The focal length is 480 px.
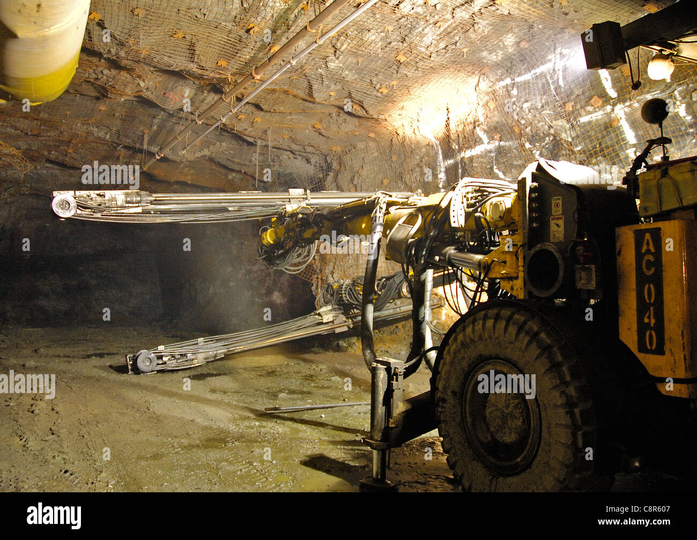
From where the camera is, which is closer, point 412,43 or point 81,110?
point 412,43

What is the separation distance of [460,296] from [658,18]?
6.23 metres

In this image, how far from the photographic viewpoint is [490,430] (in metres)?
2.90

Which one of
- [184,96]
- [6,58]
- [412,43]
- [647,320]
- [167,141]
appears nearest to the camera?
[647,320]

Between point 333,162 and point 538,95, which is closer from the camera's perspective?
point 538,95

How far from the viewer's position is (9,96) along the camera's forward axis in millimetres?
3645

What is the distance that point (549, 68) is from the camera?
652 cm

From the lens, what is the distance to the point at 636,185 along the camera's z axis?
268 centimetres

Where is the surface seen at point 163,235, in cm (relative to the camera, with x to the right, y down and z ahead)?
(-523, -98, 1368)

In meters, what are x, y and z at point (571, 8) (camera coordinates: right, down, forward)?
(2.51, -2.94, 5.44)

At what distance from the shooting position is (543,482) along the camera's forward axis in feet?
8.10

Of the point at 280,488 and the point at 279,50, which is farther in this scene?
the point at 279,50

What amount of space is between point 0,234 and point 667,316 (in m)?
14.7

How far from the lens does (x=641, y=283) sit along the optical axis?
244 cm

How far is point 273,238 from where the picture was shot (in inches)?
297

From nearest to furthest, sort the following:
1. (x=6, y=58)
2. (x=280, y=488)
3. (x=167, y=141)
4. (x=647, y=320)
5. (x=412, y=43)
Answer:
(x=647, y=320) → (x=6, y=58) → (x=280, y=488) → (x=412, y=43) → (x=167, y=141)

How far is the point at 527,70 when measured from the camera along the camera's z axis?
263 inches

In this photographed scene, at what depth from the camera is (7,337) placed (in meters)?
9.83

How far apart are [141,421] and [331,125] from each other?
20.7 ft

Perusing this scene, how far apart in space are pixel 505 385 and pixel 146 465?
305 centimetres

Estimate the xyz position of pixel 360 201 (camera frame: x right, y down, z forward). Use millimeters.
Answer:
(146, -822, 5844)

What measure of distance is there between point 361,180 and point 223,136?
117 inches

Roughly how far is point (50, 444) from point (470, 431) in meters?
3.70
